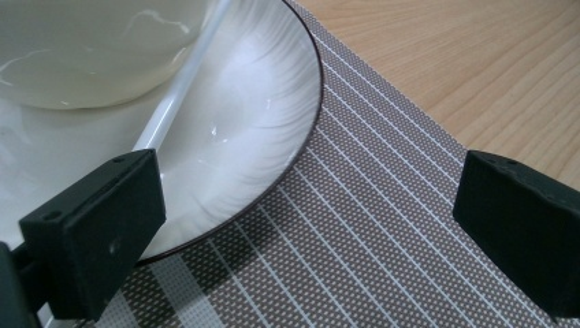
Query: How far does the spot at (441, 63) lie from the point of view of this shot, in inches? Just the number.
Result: 8.0
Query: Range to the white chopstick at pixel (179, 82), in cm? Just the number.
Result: 14.9
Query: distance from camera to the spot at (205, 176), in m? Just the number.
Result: 0.125
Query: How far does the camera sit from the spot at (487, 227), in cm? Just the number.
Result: 7.7
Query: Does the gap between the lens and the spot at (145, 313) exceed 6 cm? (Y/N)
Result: Y
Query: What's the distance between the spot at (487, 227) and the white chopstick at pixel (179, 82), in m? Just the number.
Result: 0.142
